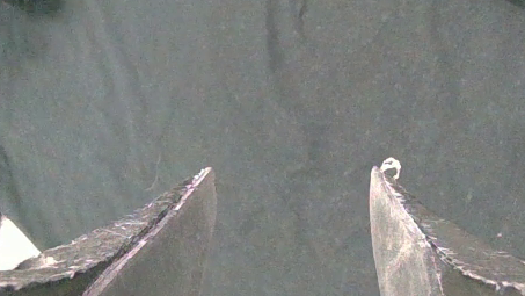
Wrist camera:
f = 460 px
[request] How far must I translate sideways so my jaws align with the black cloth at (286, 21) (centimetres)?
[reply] 1.1cm to the left
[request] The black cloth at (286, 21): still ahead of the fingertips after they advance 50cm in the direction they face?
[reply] No
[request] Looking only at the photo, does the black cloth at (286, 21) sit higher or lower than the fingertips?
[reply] Higher
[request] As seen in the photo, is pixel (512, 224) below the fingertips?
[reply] Yes
